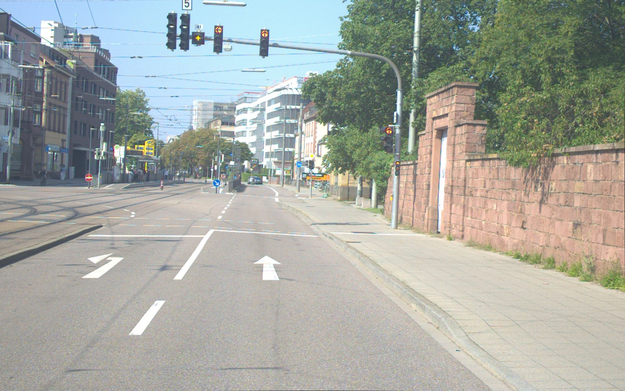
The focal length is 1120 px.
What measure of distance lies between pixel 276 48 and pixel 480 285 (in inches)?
773

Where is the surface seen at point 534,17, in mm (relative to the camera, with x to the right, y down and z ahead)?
(6797, -5232, 33801)

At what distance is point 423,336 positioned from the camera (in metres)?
11.0

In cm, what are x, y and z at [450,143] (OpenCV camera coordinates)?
(390, -135, 3117)

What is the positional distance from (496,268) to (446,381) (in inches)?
384

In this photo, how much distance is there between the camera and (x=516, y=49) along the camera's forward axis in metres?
33.7

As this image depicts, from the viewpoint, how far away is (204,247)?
2311 centimetres

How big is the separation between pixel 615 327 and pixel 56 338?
5452 mm

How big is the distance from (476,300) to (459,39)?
30692mm

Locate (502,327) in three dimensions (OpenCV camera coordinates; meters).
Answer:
(1.88, 1.32, 10.94)

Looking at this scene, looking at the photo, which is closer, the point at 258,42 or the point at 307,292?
the point at 307,292

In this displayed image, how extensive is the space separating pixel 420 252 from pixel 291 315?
9419mm

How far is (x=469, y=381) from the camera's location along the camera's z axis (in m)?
8.53

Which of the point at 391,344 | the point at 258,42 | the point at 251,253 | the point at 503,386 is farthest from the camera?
the point at 258,42

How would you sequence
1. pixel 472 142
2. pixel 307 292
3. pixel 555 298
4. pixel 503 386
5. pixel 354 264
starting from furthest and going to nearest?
pixel 472 142 → pixel 354 264 → pixel 307 292 → pixel 555 298 → pixel 503 386

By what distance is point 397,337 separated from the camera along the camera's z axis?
35.7 ft

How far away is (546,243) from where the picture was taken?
1942cm

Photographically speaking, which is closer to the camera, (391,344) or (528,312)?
(391,344)

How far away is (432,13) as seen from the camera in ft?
138

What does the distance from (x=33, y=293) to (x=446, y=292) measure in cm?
530

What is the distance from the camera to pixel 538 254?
19733 millimetres

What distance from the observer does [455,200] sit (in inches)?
1112

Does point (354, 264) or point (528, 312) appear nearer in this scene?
point (528, 312)
